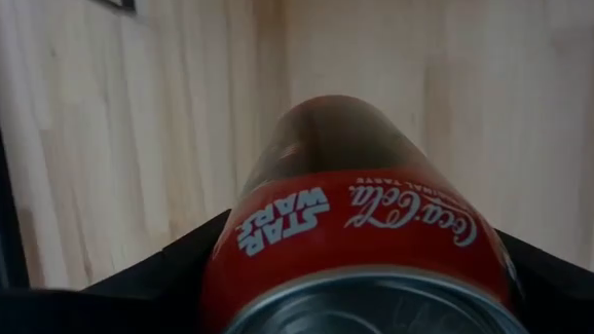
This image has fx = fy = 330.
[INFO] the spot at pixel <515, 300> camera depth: 6.8 cm.
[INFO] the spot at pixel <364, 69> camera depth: 26.4 cm.
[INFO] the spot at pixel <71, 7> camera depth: 28.8 cm.
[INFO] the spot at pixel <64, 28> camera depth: 29.2 cm.
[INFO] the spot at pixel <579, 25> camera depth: 23.9 cm.
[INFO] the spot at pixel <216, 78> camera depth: 28.1 cm.
